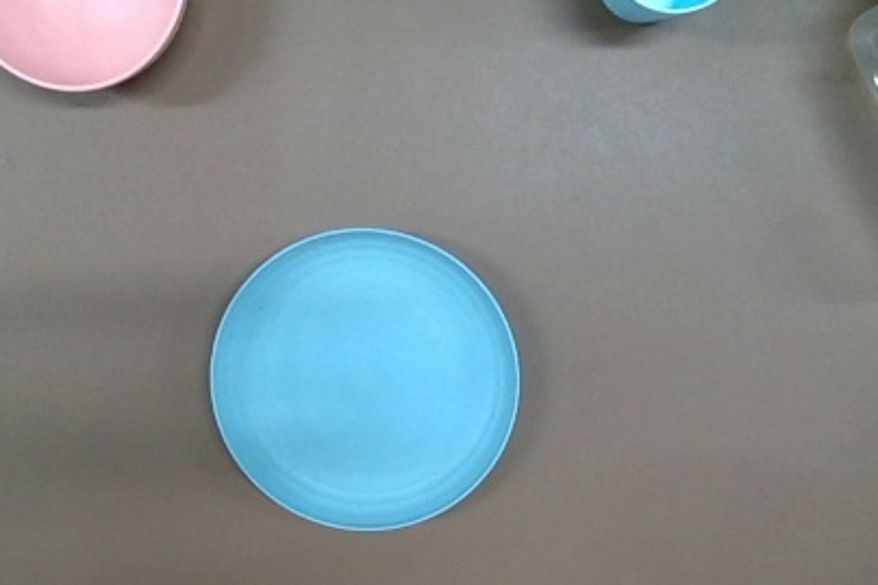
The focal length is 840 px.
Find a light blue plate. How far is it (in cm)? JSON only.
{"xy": [366, 379], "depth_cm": 56.8}
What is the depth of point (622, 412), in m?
0.572
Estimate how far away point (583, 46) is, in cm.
52.3
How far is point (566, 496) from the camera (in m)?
0.585
